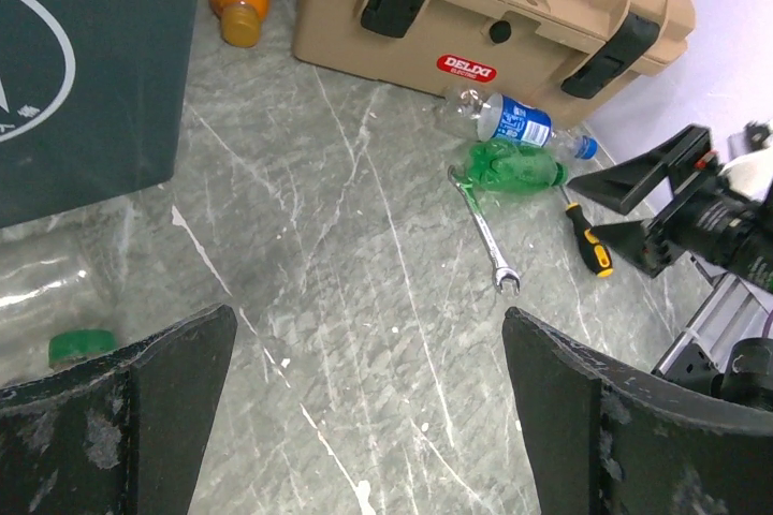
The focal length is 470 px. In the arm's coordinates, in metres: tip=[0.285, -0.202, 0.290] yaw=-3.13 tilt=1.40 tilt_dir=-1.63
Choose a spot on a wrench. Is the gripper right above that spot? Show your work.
Wrench: pixel (506, 274)
Where the gripper would land: (252, 430)
Gap right in the image ≈ 0.257 m
Gap up in the image ≈ 0.186 m
Image right, in the arm's axes = (cos(yaw), sin(yaw)) = (cos(-3.13), sin(-3.13)) = (-1.000, -0.012)
Image up, in the arm's axes = (-sin(yaw), cos(yaw)) = (0.012, -1.000)
Move = gap right × image right + gap up × image up = 0.257 × (-1.000, -0.012) + 0.186 × (0.012, -1.000) = (-0.255, -0.189) m
Target = tip + move = (0.285, -0.202) + (-0.255, -0.189) = (0.030, -0.391) m
Distance to move = √((-0.255)² + (-0.189)²) = 0.317 m
Lined up (within 0.02 m)? 0.317 ≥ 0.02, so no
